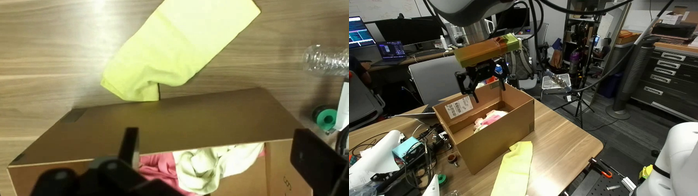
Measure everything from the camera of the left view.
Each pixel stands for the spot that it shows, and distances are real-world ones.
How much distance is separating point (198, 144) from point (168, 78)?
248mm

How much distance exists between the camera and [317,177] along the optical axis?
13.7cm

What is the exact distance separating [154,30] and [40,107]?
35.0cm

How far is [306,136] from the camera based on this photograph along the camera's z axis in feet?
0.48

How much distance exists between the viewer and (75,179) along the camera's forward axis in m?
0.11

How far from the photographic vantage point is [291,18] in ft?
1.99

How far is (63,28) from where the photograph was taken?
25.12 inches

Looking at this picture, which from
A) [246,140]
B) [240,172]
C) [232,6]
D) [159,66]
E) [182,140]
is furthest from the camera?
[240,172]

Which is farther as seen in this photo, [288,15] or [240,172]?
[240,172]

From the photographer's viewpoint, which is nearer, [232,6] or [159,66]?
[232,6]

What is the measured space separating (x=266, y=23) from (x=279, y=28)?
1.18 inches

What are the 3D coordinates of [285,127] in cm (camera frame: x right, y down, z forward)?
(16.6, 4.5, 43.6)

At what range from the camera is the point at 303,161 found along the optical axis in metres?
0.15

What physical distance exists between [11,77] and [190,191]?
50.4 centimetres

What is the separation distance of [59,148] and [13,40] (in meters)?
0.34

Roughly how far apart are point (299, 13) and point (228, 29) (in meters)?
0.15

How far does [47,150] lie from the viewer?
477 mm

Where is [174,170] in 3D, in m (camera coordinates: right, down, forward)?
(0.000, 0.160, 0.634)

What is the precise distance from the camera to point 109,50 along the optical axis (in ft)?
2.12

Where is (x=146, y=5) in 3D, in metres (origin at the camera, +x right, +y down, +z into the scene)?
(-0.062, -0.198, 0.609)

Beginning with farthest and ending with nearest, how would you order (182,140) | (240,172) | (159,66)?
(240,172) → (159,66) → (182,140)

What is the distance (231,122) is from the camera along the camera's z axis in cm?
48.2

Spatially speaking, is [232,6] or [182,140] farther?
[232,6]
